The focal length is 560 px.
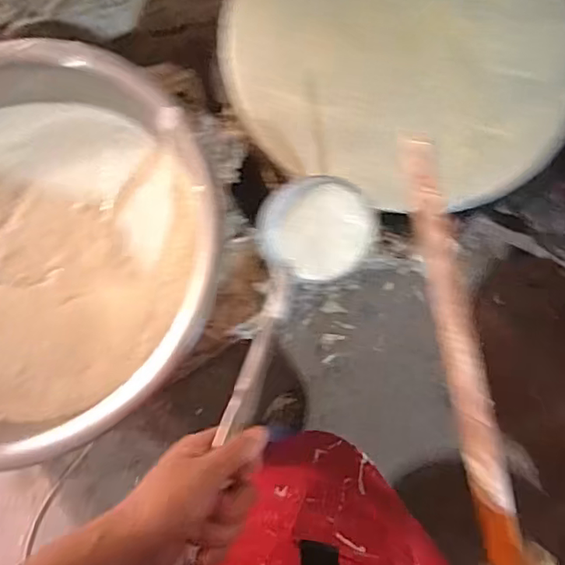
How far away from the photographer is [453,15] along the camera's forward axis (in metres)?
0.581

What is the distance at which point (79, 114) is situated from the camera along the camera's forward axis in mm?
800

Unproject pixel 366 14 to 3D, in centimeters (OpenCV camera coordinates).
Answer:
(9.2, -29.0, 58.4)

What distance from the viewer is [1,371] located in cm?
75.2

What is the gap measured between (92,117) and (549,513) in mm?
1267

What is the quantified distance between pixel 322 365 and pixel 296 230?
0.977 m

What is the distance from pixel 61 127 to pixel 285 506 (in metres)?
0.587

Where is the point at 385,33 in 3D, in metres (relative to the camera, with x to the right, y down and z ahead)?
(0.112, -0.268, 0.583)

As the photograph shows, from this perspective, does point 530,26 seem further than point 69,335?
No

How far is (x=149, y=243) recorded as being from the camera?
2.489 feet

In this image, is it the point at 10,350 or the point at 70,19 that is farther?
the point at 70,19

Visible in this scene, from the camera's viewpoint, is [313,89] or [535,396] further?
[535,396]

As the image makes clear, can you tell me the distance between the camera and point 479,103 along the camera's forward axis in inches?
22.32

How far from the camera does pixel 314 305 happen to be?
1.415 m

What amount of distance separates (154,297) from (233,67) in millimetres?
314

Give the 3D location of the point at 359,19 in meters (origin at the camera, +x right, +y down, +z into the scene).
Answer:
(0.083, -0.284, 0.584)

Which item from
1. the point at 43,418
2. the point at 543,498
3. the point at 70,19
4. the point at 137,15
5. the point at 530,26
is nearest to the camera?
the point at 530,26

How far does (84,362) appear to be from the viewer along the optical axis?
750mm

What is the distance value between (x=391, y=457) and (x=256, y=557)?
0.958 meters

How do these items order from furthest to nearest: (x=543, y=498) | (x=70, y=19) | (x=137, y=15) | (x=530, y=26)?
(x=543, y=498) → (x=137, y=15) → (x=70, y=19) → (x=530, y=26)

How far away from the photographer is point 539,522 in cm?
128.2

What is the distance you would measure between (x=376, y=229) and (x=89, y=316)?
1.463 feet

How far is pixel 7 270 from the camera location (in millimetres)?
778
